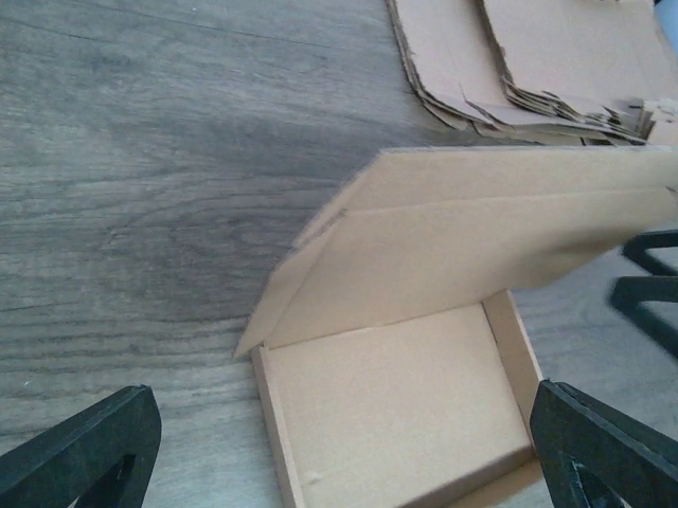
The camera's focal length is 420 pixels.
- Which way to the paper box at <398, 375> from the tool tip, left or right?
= right
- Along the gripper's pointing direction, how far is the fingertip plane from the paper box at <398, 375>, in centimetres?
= 16.2
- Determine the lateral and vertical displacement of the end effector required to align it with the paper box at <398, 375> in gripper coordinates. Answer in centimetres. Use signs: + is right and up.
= [3.9, -13.0]
